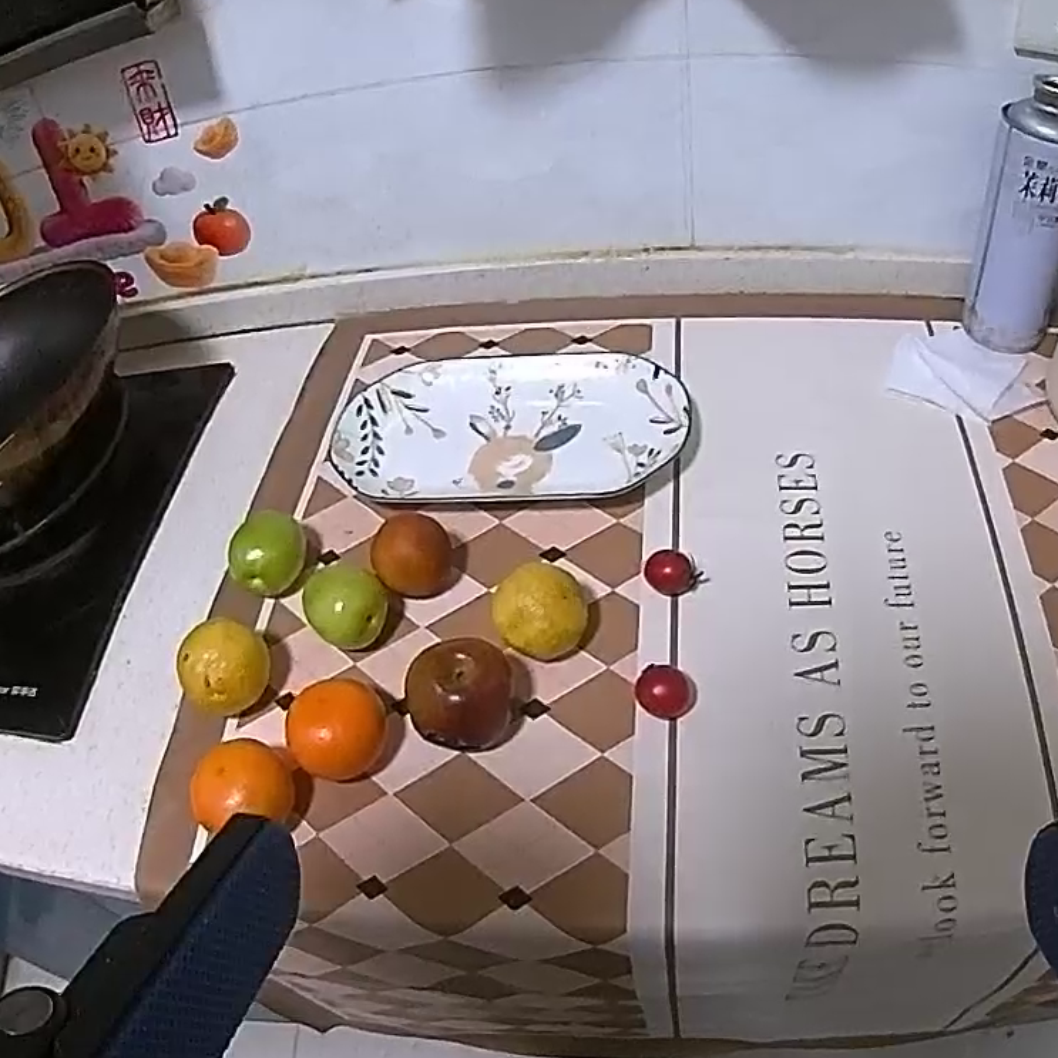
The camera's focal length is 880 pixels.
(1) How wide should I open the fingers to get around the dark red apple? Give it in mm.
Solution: Approx. 63mm
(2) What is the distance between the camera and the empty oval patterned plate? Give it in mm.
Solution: Approx. 659mm
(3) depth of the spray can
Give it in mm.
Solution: Approx. 627mm
